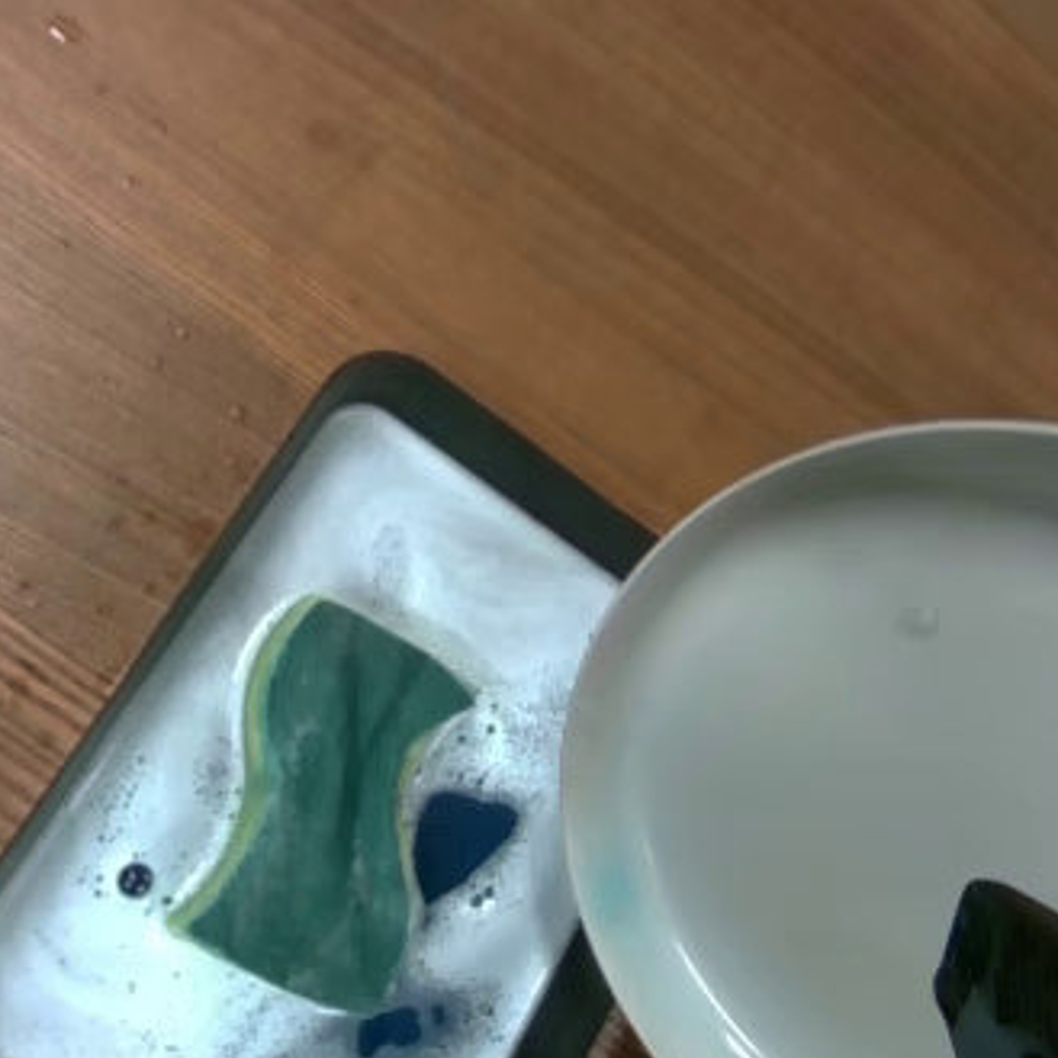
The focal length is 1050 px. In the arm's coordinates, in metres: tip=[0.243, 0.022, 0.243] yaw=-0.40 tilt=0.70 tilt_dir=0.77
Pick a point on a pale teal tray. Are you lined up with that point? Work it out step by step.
Pale teal tray: pixel (91, 953)
Going straight down, the gripper lands at: (173, 810)
Error right in the image ≈ -0.022 m
Error up in the image ≈ -0.043 m
Image right, in the arm's axes = (cos(yaw), sin(yaw)) = (cos(-0.40), sin(-0.40)) = (0.921, -0.389)
Image up, in the arm's axes = (-sin(yaw), cos(yaw)) = (0.389, 0.921)
Move = error right * image right + error up * image up = -0.022 * (0.921, -0.389) + (-0.043) * (0.389, 0.921) = (-0.037, -0.031) m
Target = tip + move = (0.243, 0.022) + (-0.037, -0.031) = (0.206, -0.009) m
Distance to move = sqrt((-0.037)^2 + (-0.031)^2) = 0.048 m
Lined up (within 0.02 m)? 0.048 >= 0.02, so no
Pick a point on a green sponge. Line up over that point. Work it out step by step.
Green sponge: pixel (329, 792)
Going straight down, the gripper lands at: (173, 810)
Error right in the image ≈ 0.045 m
Error up in the image ≈ 0.006 m
Image right, in the arm's axes = (cos(yaw), sin(yaw)) = (cos(-0.40), sin(-0.40)) = (0.921, -0.389)
Image up, in the arm's axes = (-sin(yaw), cos(yaw)) = (0.389, 0.921)
Move = error right * image right + error up * image up = 0.045 * (0.921, -0.389) + 0.006 * (0.389, 0.921) = (0.044, -0.012) m
Target = tip + move = (0.243, 0.022) + (0.044, -0.012) = (0.287, 0.010) m
Distance to move = sqrt(0.044^2 + (-0.012)^2) = 0.046 m
Lined up before moving (within 0.02 m)? 0.046 >= 0.02, so no
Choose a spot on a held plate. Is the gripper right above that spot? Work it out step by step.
Held plate: pixel (1037, 763)
Going straight down, the gripper lands at: (173, 810)
Error right in the image ≈ 0.155 m
Error up in the image ≈ 0.017 m
Image right, in the arm's axes = (cos(yaw), sin(yaw)) = (cos(-0.40), sin(-0.40)) = (0.921, -0.389)
Image up, in the arm's axes = (-sin(yaw), cos(yaw)) = (0.389, 0.921)
Move = error right * image right + error up * image up = 0.155 * (0.921, -0.389) + 0.017 * (0.389, 0.921) = (0.149, -0.045) m
Target = tip + move = (0.243, 0.022) + (0.149, -0.045) = (0.392, -0.023) m
Distance to move = sqrt(0.149^2 + (-0.045)^2) = 0.156 m
Lined up (within 0.02 m)? 0.156 >= 0.02, so no
